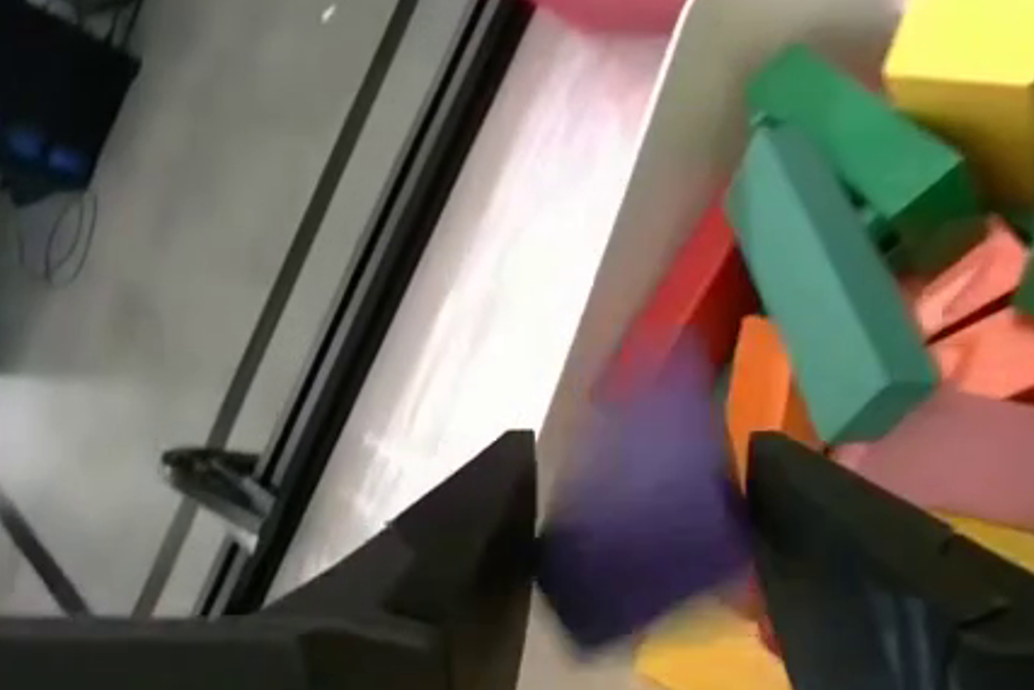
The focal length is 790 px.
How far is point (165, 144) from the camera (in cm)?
220.9
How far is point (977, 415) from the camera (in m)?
0.169
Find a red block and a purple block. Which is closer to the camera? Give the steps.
Red block: at (703, 301), depth ≈ 20.3 cm
Purple block: at (642, 543), depth ≈ 9.1 cm
Compare the depths: 9.1 < 20.3
Closer: purple block
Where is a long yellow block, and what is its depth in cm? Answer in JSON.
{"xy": [981, 69], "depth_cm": 15.7}
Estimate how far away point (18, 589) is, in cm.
210.1
